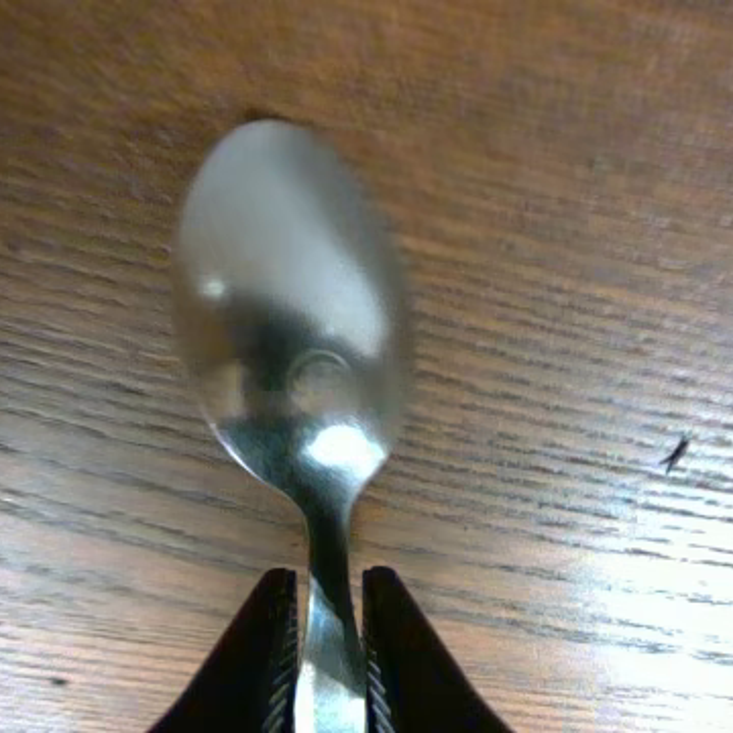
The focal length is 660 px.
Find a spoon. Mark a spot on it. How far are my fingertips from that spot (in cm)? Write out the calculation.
Where the fingertips would meet: pixel (329, 602), depth ≈ 9.5 cm
Spoon: pixel (290, 284), depth ≈ 8.2 cm
Forward = object depth - fingertip depth = 8.2 - 9.5 = -1.3 cm
Right of the fingertips ≈ -0.5 cm
Down from the fingertips ≈ -4.4 cm
Distance = √(forward² + right² + down²) = √((-1.3)² + (-0.5)² + (-4.4)²) = 4.6 cm
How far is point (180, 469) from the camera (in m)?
0.096
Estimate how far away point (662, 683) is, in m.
0.112
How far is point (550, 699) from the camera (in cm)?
11.4
